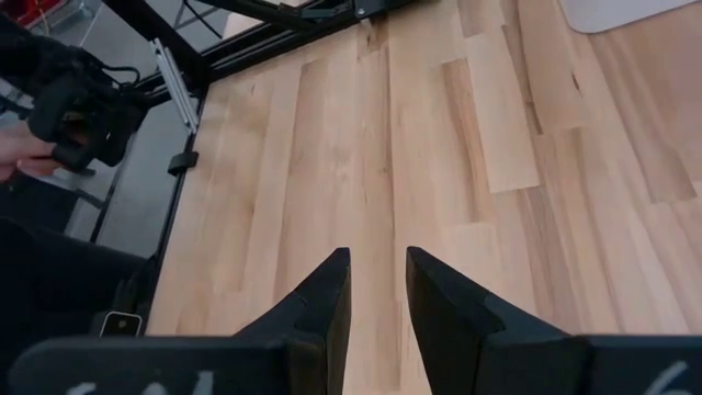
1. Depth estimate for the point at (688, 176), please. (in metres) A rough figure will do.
0.27
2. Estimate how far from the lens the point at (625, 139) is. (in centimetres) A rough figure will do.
29
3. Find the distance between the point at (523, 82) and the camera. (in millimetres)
357
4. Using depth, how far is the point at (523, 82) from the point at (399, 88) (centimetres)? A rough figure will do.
14
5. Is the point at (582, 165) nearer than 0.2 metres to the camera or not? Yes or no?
No.
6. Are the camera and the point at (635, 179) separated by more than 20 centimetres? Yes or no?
Yes.
